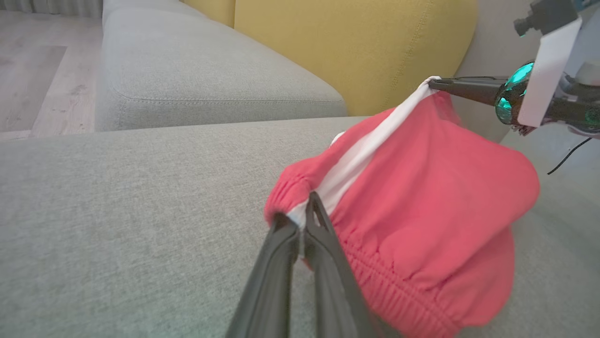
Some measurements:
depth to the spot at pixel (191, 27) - 78 centimetres
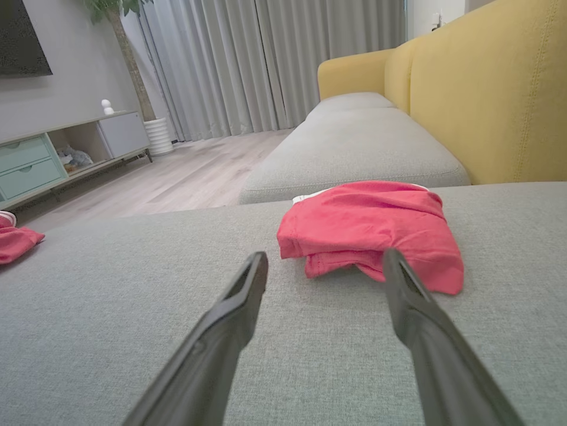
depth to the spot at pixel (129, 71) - 324 centimetres
